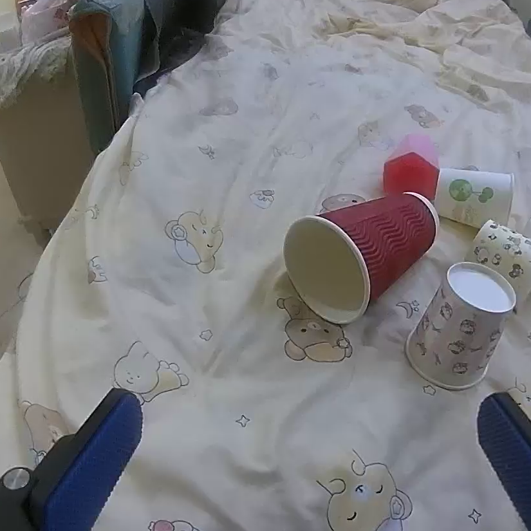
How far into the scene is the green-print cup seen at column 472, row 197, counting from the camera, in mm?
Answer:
378 mm
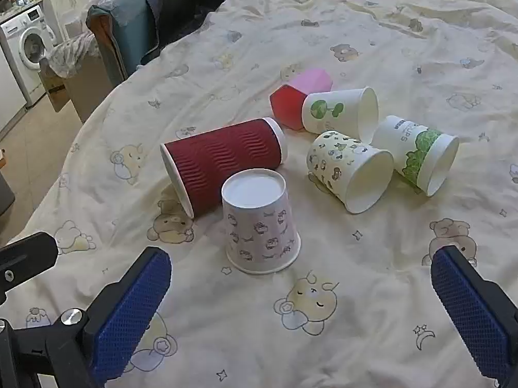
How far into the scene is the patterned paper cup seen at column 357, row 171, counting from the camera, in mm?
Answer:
286 mm
